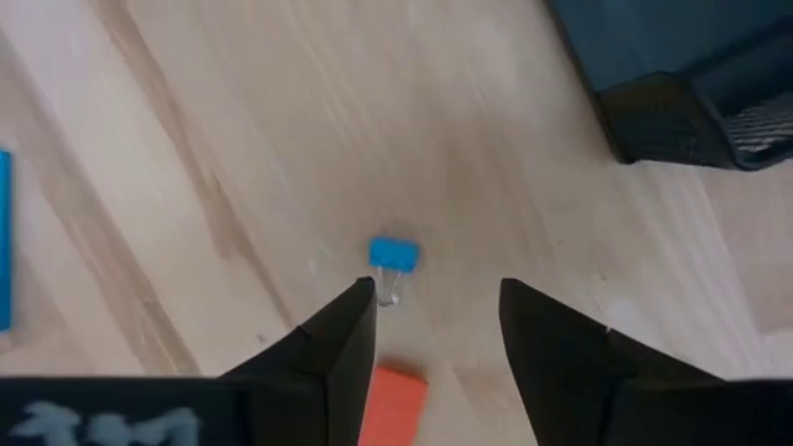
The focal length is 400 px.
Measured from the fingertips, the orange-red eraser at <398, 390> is 0.048 m away.
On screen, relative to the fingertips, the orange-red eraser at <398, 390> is lower.
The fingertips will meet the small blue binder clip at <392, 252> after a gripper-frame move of 0.013 m left, 0.001 m up and 0.026 m forward.
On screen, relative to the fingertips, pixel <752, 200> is higher.
